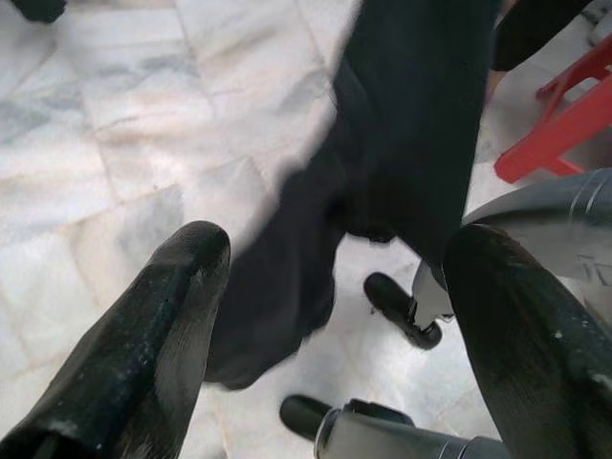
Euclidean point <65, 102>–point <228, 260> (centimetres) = 97.7
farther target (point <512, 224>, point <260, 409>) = point <260, 409>
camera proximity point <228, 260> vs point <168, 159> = point <228, 260>
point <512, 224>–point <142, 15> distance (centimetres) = 100.8
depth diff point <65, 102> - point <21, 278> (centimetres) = 12.4
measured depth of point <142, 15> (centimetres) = 95.4
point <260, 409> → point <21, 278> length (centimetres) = 52.8
